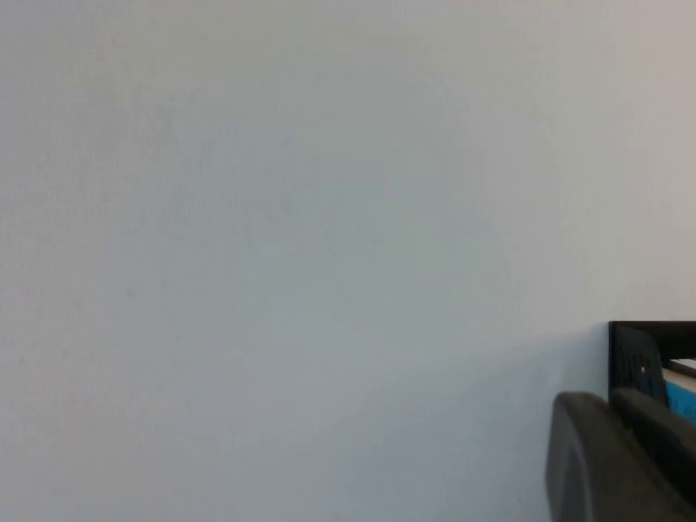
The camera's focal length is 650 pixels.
### What's the z-distance of pixel (458, 183) from the camera (metres)? Format: JSON
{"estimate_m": 0.566}

### What's the z-distance of pixel (578, 273) from the camera (metres)? Format: JSON
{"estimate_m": 0.589}

### What's the z-distance of pixel (201, 305) from the camera (metres)? Format: JSON
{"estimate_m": 0.537}

### What's the z-distance of pixel (298, 115) from the camera (metres)? Format: JSON
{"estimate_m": 0.538}

### What's the z-distance of pixel (693, 283) from the camera (metres)? Format: JSON
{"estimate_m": 0.607}

### What's the z-distance of pixel (642, 89) from the camera (metres)? Format: JSON
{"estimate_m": 0.581}

